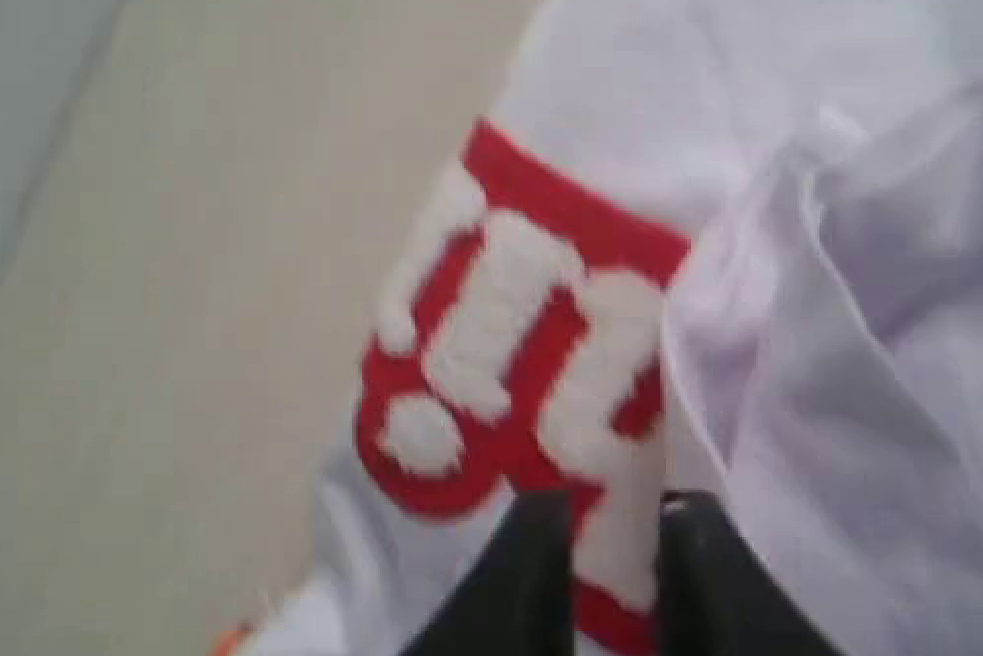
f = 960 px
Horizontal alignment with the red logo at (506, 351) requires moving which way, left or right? left
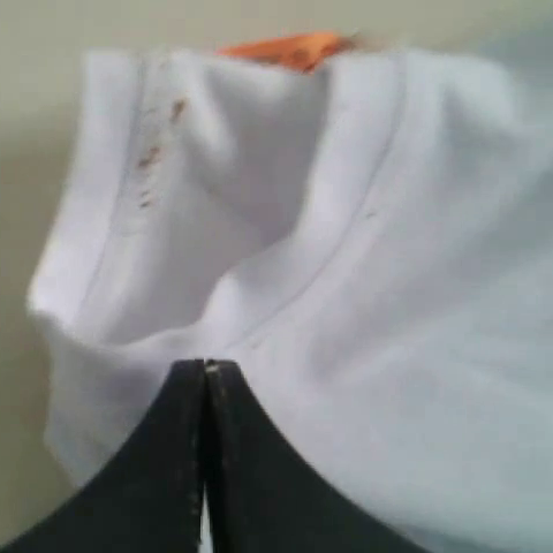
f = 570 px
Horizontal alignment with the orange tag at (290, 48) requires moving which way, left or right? right
